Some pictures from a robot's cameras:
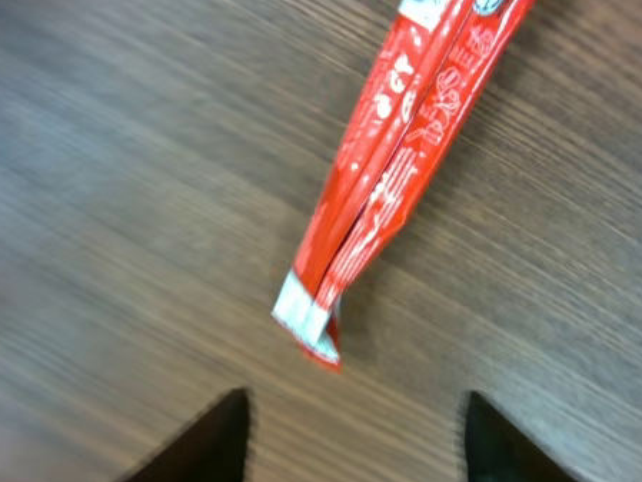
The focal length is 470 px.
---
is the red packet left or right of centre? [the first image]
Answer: right
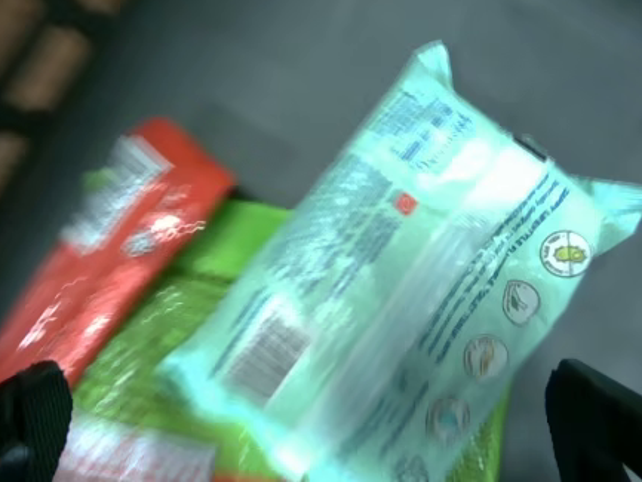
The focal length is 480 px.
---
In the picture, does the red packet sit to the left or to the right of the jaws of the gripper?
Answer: left
